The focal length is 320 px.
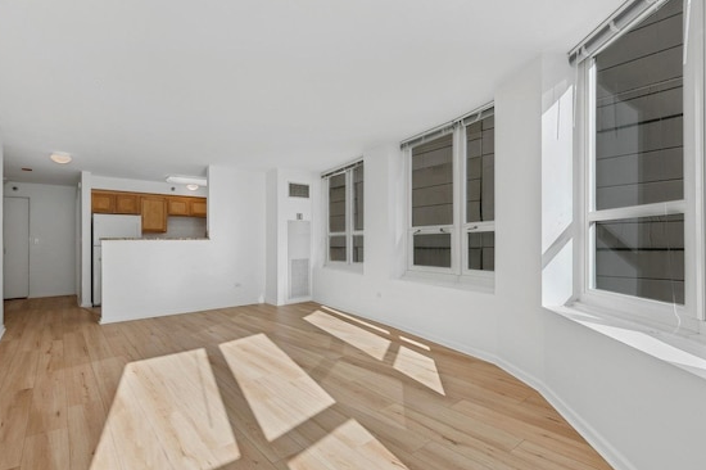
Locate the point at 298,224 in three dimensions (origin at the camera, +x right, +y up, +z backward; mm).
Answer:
(-1102, 198, -6237)

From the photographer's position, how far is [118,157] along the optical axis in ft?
16.1

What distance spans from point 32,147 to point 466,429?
6.15 metres

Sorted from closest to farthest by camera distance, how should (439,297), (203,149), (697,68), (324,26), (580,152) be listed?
(697,68) < (324,26) < (580,152) < (439,297) < (203,149)

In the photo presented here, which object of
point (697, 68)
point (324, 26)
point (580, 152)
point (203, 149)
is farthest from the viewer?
point (203, 149)

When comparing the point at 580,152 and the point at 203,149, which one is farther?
the point at 203,149

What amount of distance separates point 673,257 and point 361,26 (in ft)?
7.29

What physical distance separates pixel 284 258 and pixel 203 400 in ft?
12.4

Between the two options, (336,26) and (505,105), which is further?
(505,105)

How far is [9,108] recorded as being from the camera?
305 centimetres

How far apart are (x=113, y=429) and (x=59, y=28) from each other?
8.40ft

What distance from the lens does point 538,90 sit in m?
2.64

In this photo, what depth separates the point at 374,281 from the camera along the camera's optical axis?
4757 millimetres

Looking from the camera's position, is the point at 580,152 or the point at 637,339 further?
the point at 580,152

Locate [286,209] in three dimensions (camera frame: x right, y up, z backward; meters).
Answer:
(-1.28, 0.46, -5.99)

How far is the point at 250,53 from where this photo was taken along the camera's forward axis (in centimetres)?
236

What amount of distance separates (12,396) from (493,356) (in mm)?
4041

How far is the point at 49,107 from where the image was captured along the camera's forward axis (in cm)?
306

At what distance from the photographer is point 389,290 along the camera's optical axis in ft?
14.6

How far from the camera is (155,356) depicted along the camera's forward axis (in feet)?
10.3

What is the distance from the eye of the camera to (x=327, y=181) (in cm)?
642

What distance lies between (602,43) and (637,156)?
85 centimetres

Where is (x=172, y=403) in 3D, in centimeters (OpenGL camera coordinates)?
(-132, -123, -219)
